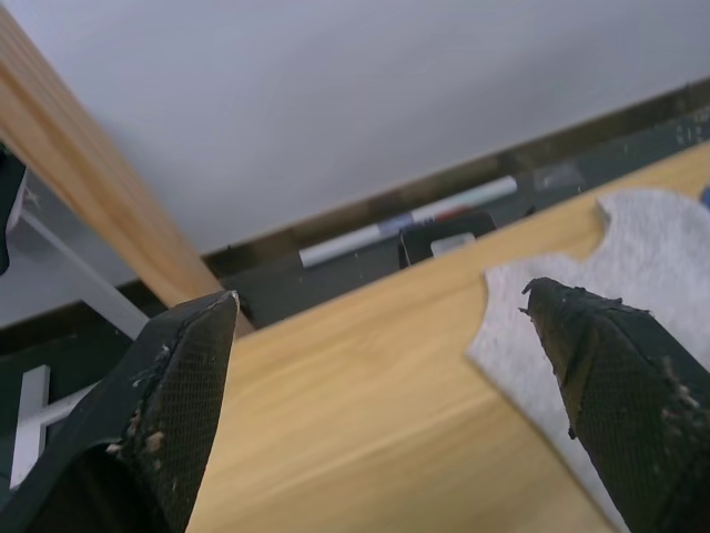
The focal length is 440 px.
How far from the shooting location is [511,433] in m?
0.22

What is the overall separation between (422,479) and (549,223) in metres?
0.19

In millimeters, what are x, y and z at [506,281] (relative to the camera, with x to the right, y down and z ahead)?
(97, 11, 274)

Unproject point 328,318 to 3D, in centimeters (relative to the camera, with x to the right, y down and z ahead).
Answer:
(-1.6, 3.7, 29.7)

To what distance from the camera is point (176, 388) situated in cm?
6.7

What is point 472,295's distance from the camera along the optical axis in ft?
0.92

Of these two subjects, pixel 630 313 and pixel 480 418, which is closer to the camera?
pixel 630 313

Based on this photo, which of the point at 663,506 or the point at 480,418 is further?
the point at 480,418

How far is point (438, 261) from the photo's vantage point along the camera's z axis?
307 mm

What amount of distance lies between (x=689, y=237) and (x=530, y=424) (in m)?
0.16

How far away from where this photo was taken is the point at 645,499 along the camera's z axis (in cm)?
6.7

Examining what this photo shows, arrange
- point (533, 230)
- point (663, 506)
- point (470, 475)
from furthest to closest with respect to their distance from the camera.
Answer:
point (533, 230) > point (470, 475) > point (663, 506)

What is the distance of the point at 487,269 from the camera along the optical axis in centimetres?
28.2

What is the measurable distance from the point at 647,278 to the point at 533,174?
3.356 feet

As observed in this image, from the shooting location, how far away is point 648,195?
286mm

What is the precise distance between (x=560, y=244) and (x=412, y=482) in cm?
18.1

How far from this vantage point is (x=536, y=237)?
30.1 cm
